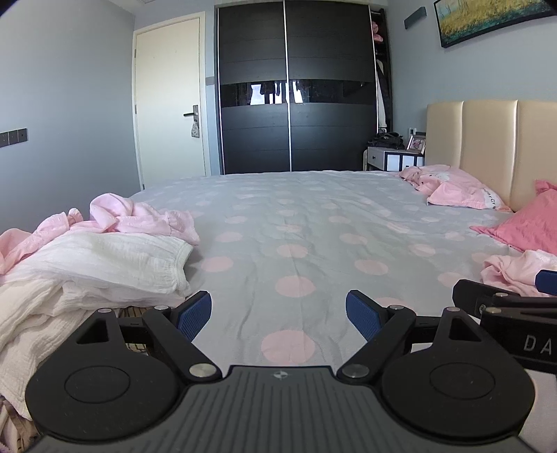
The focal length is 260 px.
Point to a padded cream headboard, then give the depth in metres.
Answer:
(487, 139), 0.978 metres

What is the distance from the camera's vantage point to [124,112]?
2114mm

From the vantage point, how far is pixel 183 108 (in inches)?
91.06

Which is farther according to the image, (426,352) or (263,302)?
(263,302)

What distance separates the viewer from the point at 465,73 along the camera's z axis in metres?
1.106

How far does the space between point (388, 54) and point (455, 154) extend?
1.693 m

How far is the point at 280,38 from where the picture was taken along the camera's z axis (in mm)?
2096

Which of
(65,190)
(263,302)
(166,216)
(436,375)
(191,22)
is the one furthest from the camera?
(191,22)

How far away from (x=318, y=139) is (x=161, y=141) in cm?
164.2

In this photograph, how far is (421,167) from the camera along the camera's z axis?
54.46 inches

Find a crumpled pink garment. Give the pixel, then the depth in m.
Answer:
(139, 216), 0.486 m

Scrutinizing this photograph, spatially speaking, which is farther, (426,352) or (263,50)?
(263,50)

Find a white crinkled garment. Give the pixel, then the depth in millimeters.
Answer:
(104,265), 329 millimeters

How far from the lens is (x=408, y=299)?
1.380 ft

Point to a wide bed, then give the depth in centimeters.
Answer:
[306,216], 85.4 centimeters

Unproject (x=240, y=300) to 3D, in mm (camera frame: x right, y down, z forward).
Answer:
(-71, 117, 439)

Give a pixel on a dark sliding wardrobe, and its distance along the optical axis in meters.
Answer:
(296, 87), 2.313 meters

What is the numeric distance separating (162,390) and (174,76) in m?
2.900

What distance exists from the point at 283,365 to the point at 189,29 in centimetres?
298.6

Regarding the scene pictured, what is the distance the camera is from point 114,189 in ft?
6.875

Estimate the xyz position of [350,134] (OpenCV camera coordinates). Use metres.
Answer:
(0.709, -0.998, 2.456)

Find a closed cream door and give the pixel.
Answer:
(171, 101)

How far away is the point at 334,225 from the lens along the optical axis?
0.771 meters
